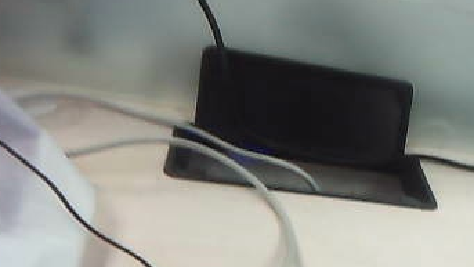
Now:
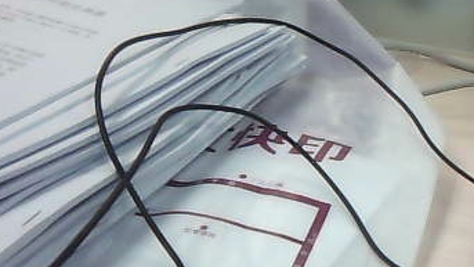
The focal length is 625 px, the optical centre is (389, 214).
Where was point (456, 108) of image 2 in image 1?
[122, 162]
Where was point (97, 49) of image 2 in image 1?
out of view
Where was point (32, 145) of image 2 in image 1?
out of view
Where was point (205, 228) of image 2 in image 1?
out of view
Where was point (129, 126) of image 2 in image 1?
out of view
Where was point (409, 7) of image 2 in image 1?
[73, 55]
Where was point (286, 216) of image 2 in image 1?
out of view
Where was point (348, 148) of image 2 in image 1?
out of view
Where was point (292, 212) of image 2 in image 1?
out of view
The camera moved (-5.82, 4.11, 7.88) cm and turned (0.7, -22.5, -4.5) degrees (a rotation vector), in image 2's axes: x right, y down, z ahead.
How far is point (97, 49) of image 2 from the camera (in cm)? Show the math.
In image 1: out of view, so can't triangulate
Depth by eye: about 35.3 cm
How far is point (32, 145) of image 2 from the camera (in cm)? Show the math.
In image 1: out of view, so can't triangulate
Depth by eye: about 27.1 cm
